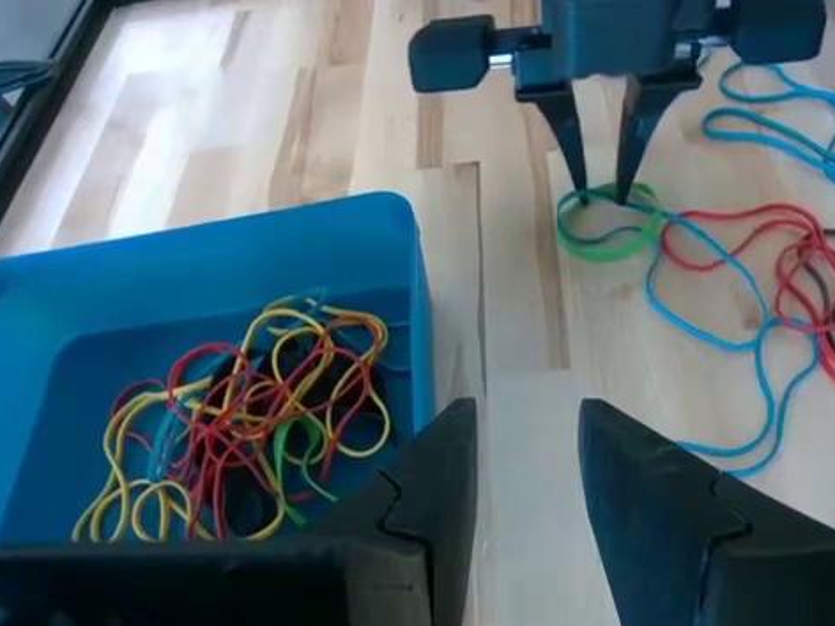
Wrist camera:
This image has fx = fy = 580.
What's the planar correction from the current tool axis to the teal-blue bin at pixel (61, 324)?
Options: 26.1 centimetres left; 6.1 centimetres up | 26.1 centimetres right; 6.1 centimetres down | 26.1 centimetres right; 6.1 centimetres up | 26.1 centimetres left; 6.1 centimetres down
26.1 centimetres left; 6.1 centimetres down
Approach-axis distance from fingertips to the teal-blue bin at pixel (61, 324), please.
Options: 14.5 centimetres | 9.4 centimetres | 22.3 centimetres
22.3 centimetres
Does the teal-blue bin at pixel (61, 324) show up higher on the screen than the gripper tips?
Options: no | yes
yes
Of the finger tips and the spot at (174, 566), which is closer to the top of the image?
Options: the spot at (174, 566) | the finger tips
the finger tips
